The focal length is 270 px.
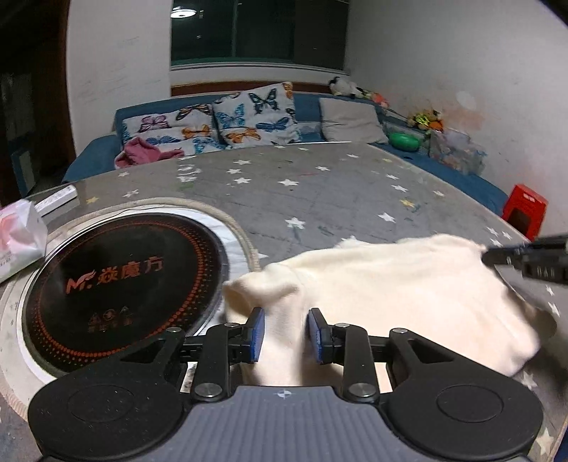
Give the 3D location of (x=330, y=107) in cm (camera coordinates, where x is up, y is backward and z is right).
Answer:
(115.3, -190.4, 36.2)

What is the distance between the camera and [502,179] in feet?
4.754

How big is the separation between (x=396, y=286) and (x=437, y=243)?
0.087 metres

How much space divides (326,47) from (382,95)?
0.899m

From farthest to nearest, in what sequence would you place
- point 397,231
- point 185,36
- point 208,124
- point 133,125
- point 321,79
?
point 321,79 > point 185,36 > point 208,124 > point 133,125 > point 397,231

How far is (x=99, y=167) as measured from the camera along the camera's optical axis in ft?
3.008

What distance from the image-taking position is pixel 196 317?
0.191m

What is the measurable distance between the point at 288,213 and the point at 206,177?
16.9 centimetres

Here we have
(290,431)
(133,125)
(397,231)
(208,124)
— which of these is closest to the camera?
(290,431)

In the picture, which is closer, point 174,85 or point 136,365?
point 136,365

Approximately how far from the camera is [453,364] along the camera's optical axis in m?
0.061

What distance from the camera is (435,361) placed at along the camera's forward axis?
7.1 cm

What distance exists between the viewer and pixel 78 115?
1218 mm

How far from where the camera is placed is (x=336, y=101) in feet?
6.265

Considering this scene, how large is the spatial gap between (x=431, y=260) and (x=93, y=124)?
204.9 cm

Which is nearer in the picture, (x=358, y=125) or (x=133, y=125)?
(x=133, y=125)

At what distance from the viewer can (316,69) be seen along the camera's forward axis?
2318 mm

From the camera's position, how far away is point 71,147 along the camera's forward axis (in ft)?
4.331

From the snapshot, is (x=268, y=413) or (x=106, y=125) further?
(x=106, y=125)

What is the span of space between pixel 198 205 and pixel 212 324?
0.617ft

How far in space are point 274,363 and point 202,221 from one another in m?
0.212

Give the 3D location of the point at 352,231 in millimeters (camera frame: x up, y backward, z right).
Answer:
(21, -295, 76)

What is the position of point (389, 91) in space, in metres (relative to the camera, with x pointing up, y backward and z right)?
(1.597, -2.166, 1.043)
